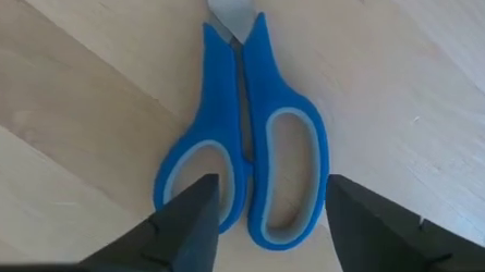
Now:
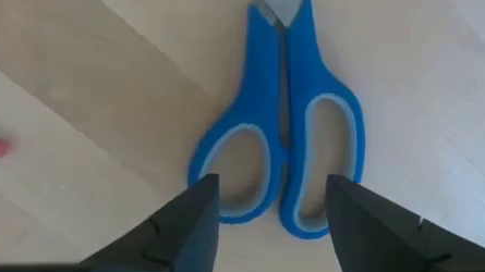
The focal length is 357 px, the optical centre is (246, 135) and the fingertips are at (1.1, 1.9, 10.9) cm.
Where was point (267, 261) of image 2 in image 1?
out of view
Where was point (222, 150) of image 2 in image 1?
[187, 165]
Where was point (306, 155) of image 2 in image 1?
[270, 169]
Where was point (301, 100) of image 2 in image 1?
[261, 115]
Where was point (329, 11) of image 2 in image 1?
[285, 25]
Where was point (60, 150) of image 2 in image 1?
[24, 174]
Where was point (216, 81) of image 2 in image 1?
[177, 98]
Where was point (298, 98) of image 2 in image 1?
[258, 113]
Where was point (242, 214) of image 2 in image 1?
[218, 225]
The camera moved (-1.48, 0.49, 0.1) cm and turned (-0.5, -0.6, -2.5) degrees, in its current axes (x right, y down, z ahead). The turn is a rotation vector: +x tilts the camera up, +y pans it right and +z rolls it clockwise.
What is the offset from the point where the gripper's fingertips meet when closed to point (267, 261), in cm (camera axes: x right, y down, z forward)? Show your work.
In image 1: out of view, so can't triangulate
Estimated depth ≈ 17.5 cm
Right of the camera = (x - centre x) × depth / focal length = (267 - 246) × 17.5 / 357 = 1.0 cm
Down from the camera = (y - centre y) × depth / focal length = (261 - 135) × 17.5 / 357 = 6.2 cm
From the fingertips = (right, down, depth) - fingertips = (1.0, 6.2, 17.5) - (1.1, 1.9, 10.9) = (-0.1, 4.3, 6.6) cm
Between the fingers? no
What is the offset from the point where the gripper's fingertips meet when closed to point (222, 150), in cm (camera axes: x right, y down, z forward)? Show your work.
In image 1: (187, 165)
Lens distortion: small
With the camera's turn undone = (187, 165) rotated by (0.5, 0.6, 2.5) degrees = (190, 159)
Disparity in x = 190 - 222 = -32 px
Pixels from centre = 190 - 246 = -56 px
Depth = (focal length × move right - pixels from centre × move ahead) / disparity = (357 × (-1.48) - (-56) × 0.1) / (-32) = (-528.36 - (-5.6)) / (-32) = -522.76 / (-32) = 16.3 cm
Right of the camera = (x - centre x) × depth / focal length = (222 - 246) × 16.3 / 357 = -1.1 cm
Down from the camera = (y - centre y) × depth / focal length = (150 - 135) × 16.3 / 357 = 0.7 cm
From the fingertips = (right, down, depth) - fingertips = (-1.1, 0.7, 16.3) - (1.1, 1.9, 10.9) = (-2.2, -1.2, 5.4) cm
Between the fingers? no
